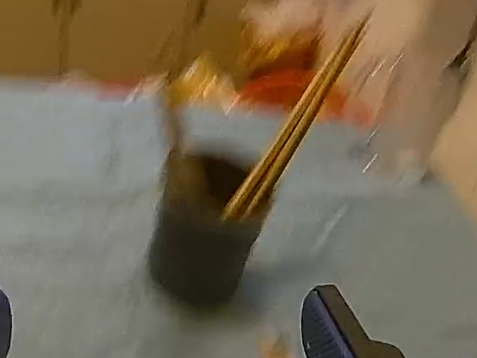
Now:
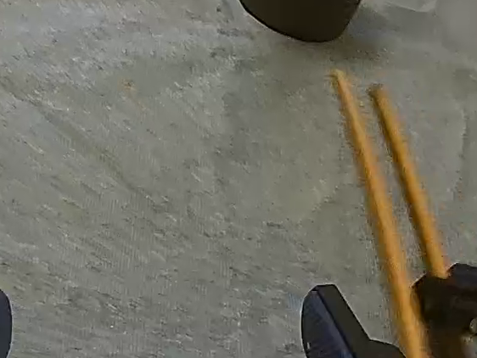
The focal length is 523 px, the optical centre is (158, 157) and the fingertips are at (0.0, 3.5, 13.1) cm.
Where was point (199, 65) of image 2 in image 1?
[113, 347]
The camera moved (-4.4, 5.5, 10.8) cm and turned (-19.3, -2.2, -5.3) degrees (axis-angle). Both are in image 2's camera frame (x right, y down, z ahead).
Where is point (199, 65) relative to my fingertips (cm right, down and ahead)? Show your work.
In image 1: (113, 347)
Lens distortion: too large to triangulate
Estimated depth ≈ 26.0 cm
Right of the camera = (x − centre x) × depth / focal length = (199 − 158) × 26.0 / 523 = 2.0 cm
Down from the camera = (y − centre y) × depth / focal length = (65 − 157) × 26.0 / 523 = -4.6 cm
Offset = (right, down, depth) − fingertips = (2.0, -4.6, 26.0) − (0.0, 3.5, 13.1) = (2.0, -8.1, 12.9) cm
Between the fingers? no
